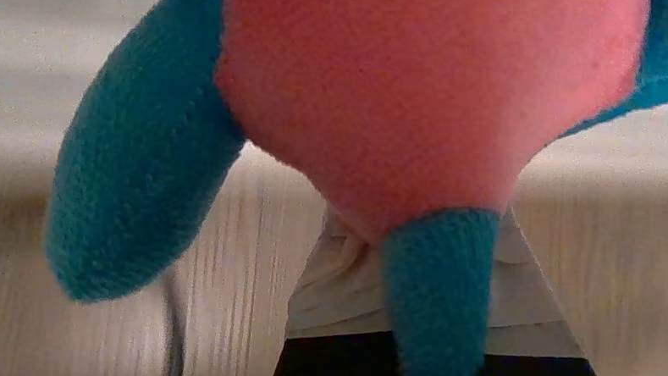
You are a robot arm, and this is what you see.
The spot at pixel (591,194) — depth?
Estimated at 46.8 centimetres.
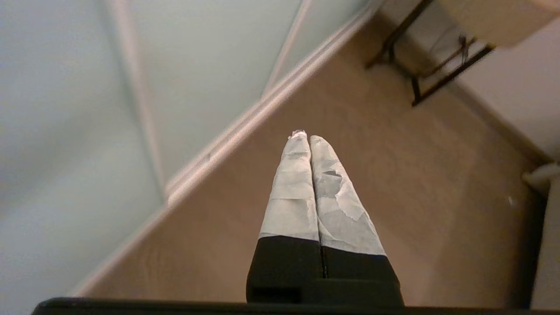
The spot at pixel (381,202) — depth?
Estimated at 119.7 centimetres.
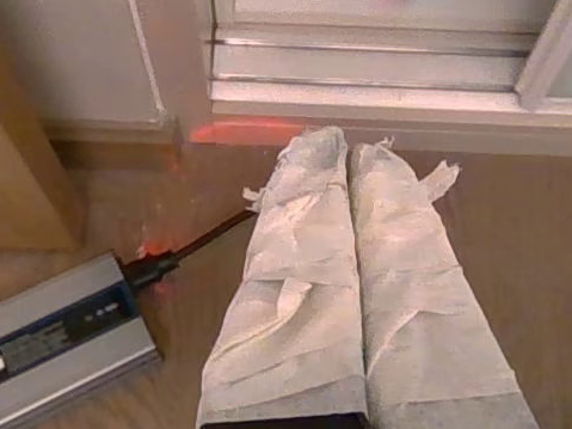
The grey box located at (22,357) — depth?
Estimated at 67.6 centimetres.
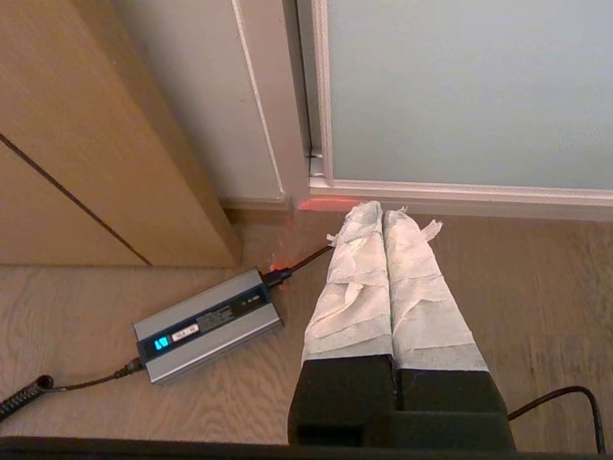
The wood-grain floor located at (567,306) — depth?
Estimated at 71.0 centimetres.
